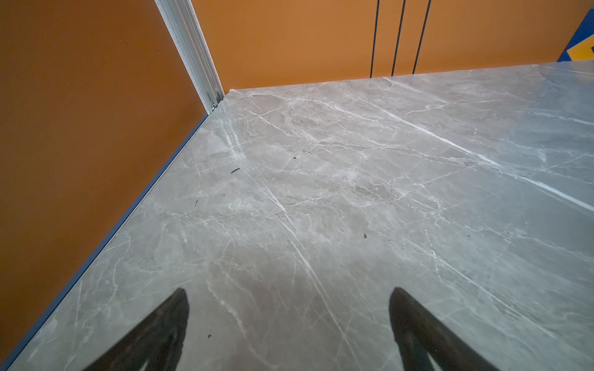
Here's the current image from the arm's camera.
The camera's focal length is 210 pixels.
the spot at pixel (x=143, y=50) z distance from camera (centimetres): 33.1
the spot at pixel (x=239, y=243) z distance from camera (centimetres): 19.8
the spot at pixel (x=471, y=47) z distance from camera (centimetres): 34.0
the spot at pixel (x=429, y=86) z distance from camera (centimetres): 32.4
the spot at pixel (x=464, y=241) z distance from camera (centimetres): 16.5
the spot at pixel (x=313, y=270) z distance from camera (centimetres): 17.0
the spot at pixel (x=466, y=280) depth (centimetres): 14.7
